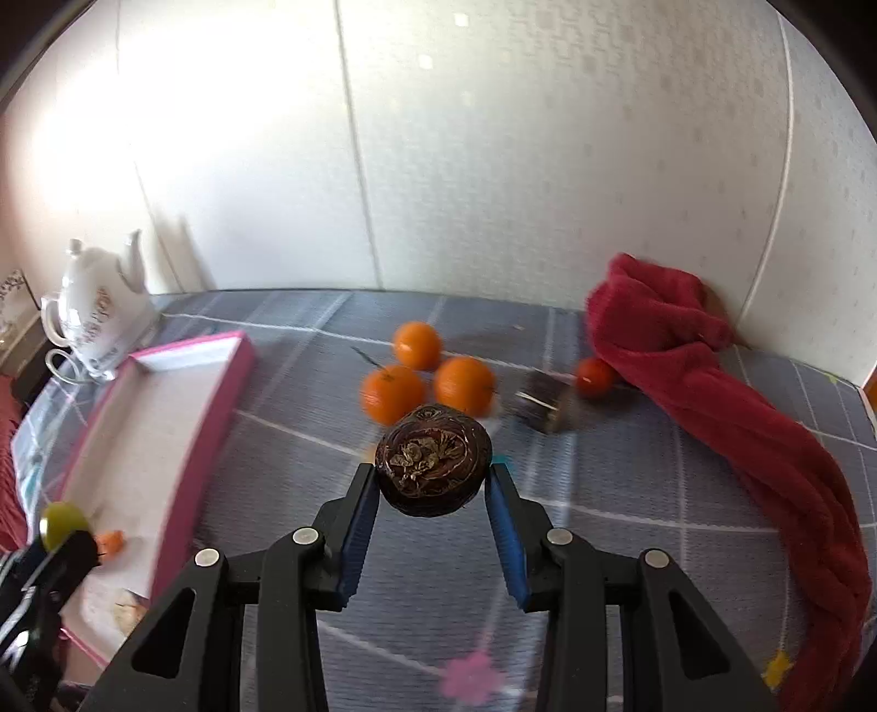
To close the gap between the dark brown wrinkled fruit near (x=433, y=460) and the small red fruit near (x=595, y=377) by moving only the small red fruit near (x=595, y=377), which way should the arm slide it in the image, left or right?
left

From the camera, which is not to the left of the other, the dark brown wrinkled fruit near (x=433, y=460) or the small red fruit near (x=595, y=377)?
the small red fruit

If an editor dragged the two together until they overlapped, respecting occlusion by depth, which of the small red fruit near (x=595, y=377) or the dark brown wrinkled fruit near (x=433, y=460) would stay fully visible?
the dark brown wrinkled fruit

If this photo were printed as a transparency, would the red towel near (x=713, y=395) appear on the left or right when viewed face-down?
left

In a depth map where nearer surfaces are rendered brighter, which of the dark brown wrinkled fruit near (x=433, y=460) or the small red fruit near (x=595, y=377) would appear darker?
the small red fruit

